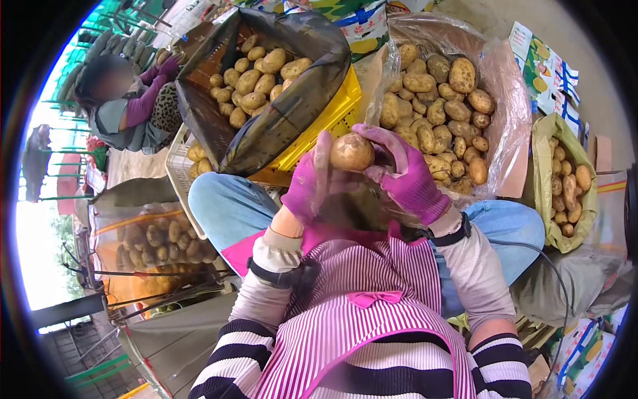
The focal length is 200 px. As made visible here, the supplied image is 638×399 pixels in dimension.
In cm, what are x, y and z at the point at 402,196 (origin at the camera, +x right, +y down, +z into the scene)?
(9.8, -2.5, 25.6)

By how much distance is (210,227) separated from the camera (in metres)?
0.37

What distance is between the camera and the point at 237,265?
0.39 metres

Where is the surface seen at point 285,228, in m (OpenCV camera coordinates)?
(-0.062, 0.020, 0.294)

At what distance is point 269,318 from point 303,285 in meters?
0.09

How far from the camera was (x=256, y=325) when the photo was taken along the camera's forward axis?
0.28m

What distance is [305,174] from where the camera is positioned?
277 mm

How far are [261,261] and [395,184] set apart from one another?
0.23m

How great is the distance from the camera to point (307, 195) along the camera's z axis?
0.910 ft

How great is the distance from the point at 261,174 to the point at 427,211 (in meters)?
0.48

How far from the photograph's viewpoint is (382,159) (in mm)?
308

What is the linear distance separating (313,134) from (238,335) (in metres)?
0.52

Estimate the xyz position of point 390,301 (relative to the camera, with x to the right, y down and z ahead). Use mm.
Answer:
(92, 126, 273)

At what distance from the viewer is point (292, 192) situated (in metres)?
0.28

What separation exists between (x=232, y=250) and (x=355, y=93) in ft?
1.63

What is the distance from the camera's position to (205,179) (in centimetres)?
35.9

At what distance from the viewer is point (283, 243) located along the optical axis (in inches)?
11.79
